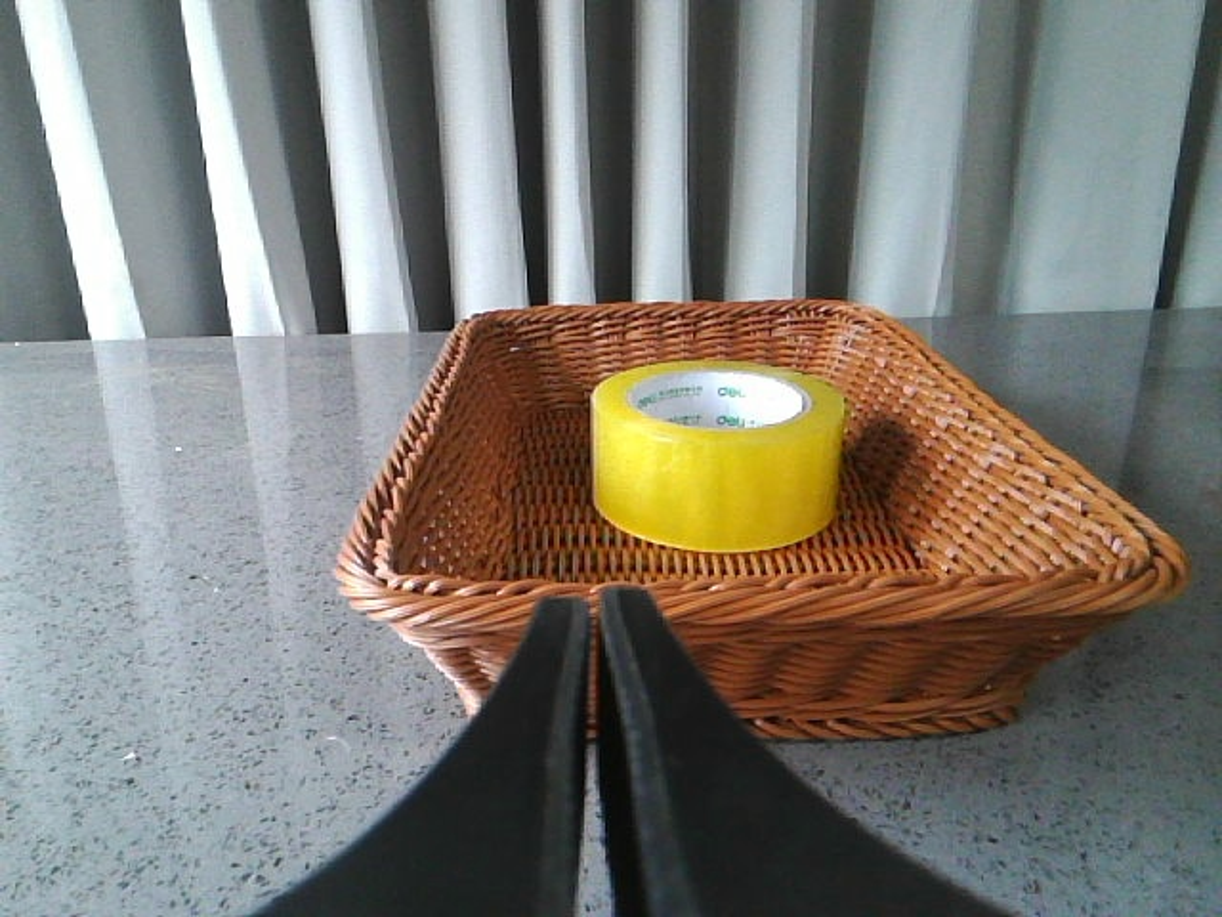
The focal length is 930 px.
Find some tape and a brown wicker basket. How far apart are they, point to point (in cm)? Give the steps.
Tape: at (715, 453), depth ≈ 37.2 cm
Brown wicker basket: at (974, 558), depth ≈ 35.0 cm
Offset in the image plane ≈ 10.1 cm
Depth offset = 37.2 - 35.0 = 2.2 cm
Total distance = sqrt(offset in the image plane^2 + depth offset^2) = sqrt(10.1^2 + 2.2^2) = 10.3 cm
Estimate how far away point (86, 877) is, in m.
0.254
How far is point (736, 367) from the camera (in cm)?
46.1
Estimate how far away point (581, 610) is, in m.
0.104
